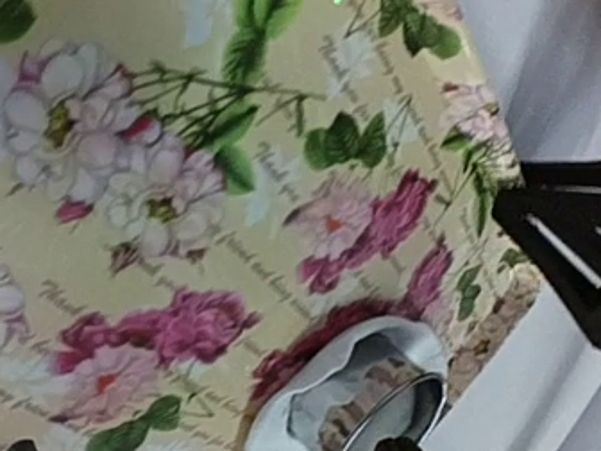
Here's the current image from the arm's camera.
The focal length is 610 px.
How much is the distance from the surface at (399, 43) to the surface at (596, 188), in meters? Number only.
0.127

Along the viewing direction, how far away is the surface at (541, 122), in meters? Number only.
0.273

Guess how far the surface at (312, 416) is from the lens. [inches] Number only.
9.1

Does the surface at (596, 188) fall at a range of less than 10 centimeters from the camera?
no

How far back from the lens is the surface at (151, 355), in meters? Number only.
0.186

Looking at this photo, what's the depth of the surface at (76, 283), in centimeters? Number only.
15.7

